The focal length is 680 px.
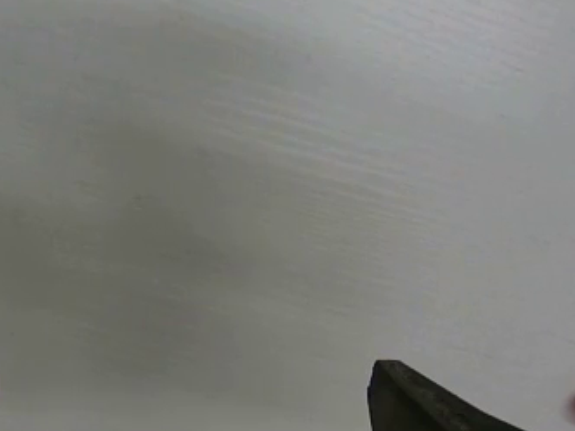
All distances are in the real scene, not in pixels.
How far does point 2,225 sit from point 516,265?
6.97 inches

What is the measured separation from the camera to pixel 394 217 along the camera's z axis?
234mm

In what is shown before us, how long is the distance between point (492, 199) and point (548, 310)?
5.1 centimetres

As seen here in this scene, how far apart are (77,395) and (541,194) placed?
181 millimetres

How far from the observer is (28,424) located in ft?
0.837

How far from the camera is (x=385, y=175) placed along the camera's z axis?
0.228 m

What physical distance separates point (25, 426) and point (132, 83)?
145 mm

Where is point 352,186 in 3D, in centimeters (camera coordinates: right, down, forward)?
(2.0, -0.9, 22.8)

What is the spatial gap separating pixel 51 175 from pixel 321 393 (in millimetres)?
129

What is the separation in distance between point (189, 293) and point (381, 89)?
3.66 inches

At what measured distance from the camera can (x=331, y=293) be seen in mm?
243

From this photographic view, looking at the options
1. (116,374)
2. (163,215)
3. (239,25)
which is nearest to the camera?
(239,25)

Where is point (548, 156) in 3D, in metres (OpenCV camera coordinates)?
(0.082, -0.018, 0.230)

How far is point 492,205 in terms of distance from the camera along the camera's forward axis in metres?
0.235

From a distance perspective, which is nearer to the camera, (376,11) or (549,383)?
(376,11)

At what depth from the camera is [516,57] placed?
0.217m

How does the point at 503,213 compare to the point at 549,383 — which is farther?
the point at 549,383

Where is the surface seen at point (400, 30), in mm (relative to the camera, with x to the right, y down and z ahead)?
(32, -53, 210)

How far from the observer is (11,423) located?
254mm

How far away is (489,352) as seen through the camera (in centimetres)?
25.9

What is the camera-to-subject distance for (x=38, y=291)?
23.2 cm

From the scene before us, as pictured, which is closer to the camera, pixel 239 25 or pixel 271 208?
pixel 239 25

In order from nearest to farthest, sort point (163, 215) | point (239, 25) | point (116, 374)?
point (239, 25)
point (163, 215)
point (116, 374)
